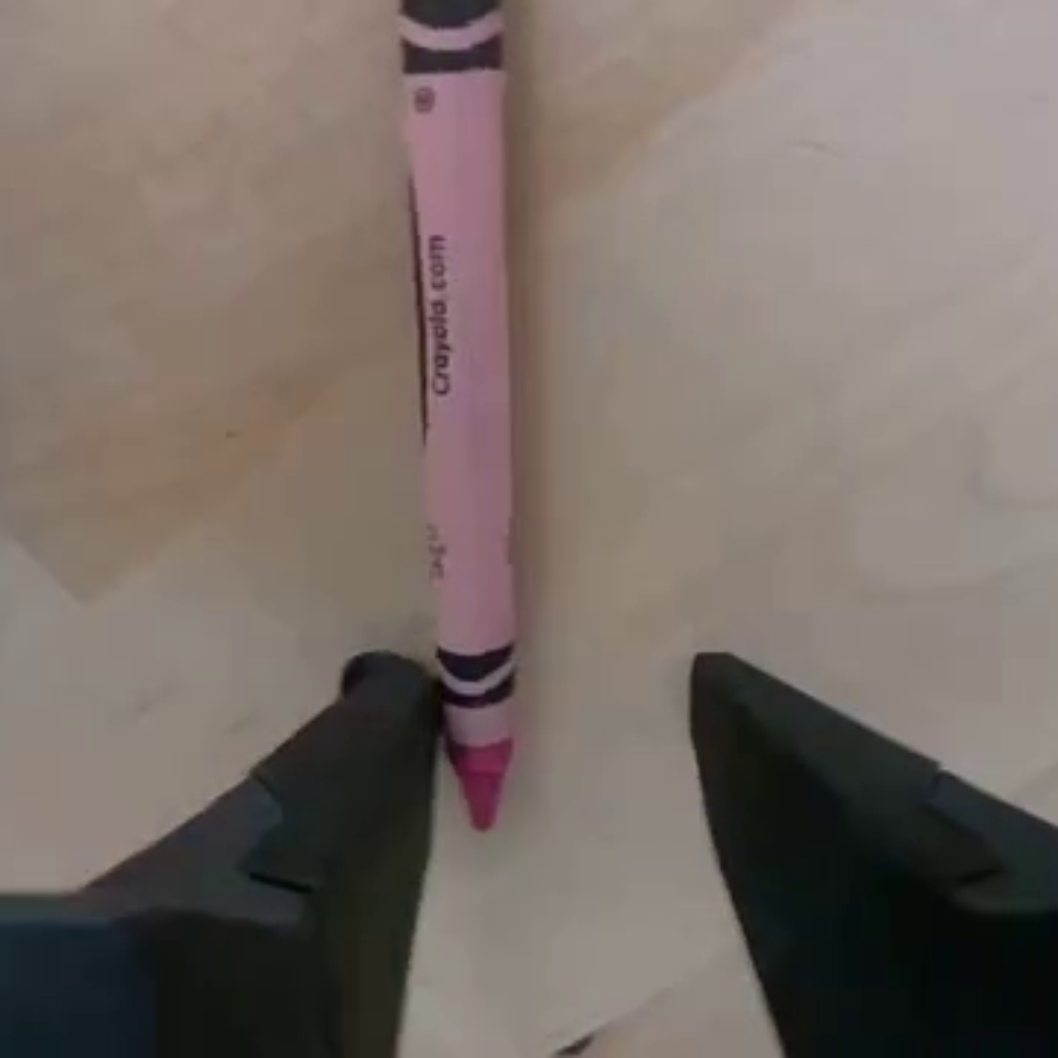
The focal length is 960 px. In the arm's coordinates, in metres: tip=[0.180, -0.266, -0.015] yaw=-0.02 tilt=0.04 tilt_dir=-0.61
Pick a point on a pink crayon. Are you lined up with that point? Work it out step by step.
Pink crayon: pixel (462, 383)
Going straight down, the gripper lands at: (578, 699)
Error right in the picture ≈ -0.013 m
Error up in the picture ≈ 0.038 m
Picture right, in the arm's axes = (cos(yaw), sin(yaw)) = (cos(-0.02), sin(-0.02)) = (1.000, -0.020)
Picture up, in the arm's axes = (-sin(yaw), cos(yaw)) = (0.020, 1.000)
Move = error right × picture right + error up × picture up = -0.013 × (1.000, -0.020) + 0.038 × (0.020, 1.000) = (-0.012, 0.038) m
Target = tip + move = (0.180, -0.266) + (-0.012, 0.038) = (0.168, -0.228) m
Length of the move = √((-0.012)² + 0.038²) = 0.040 m
Lined up (within 0.02 m)? 0.040 ≥ 0.02, so no
